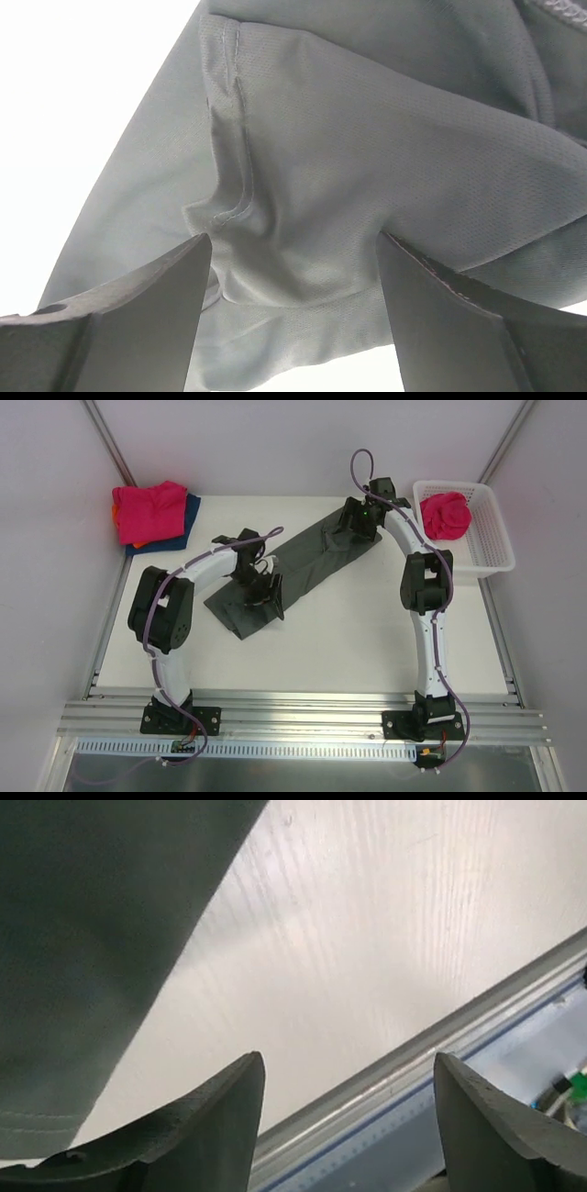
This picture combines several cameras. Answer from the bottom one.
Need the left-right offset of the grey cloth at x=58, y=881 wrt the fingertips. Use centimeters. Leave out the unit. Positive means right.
-6.2

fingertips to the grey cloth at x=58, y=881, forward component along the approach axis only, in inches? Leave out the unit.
0.5

